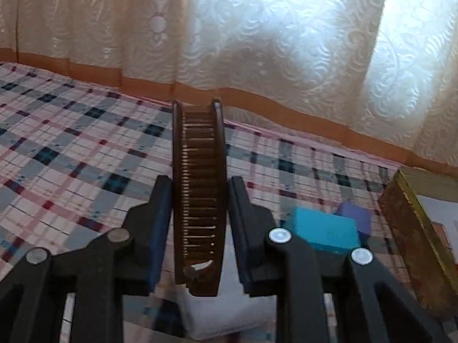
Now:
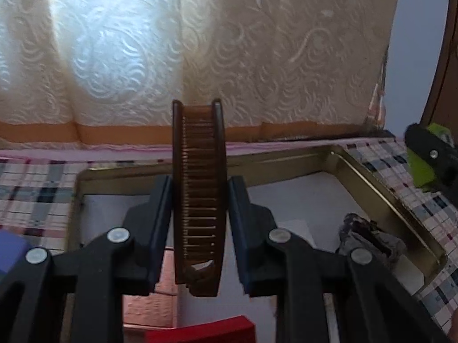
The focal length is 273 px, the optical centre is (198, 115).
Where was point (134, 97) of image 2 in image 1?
[399, 122]
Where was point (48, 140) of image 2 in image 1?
[322, 135]
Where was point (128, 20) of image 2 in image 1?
[423, 71]
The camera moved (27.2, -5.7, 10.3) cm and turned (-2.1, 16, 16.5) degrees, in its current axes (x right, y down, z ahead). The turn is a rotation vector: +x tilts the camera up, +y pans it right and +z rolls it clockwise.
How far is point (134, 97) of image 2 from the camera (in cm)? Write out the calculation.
In image 1: (399, 122)
Lens distortion: too large to triangulate
Depth ≈ 31.3 cm
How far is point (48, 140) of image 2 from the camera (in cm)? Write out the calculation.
In image 1: (322, 135)
Lens distortion: too large to triangulate
Depth ≈ 32.1 cm
